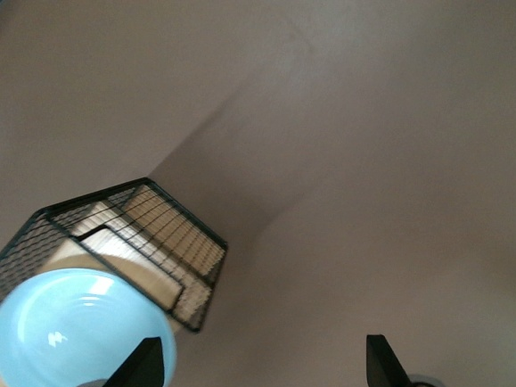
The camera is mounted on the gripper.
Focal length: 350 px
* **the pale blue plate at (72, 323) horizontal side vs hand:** left
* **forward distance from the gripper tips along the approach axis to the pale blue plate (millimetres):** 127
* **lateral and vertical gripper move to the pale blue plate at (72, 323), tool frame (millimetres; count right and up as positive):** (-173, -48)
